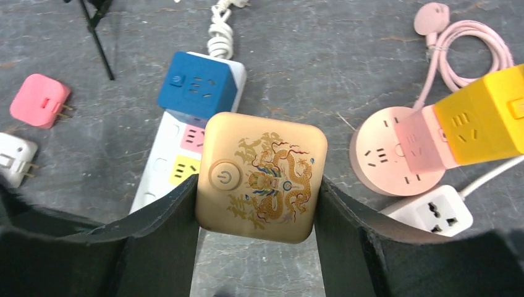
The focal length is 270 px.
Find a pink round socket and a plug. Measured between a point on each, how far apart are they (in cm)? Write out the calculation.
Pink round socket: pixel (379, 164), depth ≈ 29.2 cm
Plug: pixel (37, 105), depth ≈ 34.5 cm
Offset across the image ≈ 42.7 cm
Depth offset = 34.5 - 29.2 = 5.3 cm
Straight-line distance = sqrt(offset across the image^2 + depth offset^2) = sqrt(42.7^2 + 5.3^2) = 43.0 cm
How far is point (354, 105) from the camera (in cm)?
33.5
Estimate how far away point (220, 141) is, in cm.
11.8
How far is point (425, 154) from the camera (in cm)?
25.3
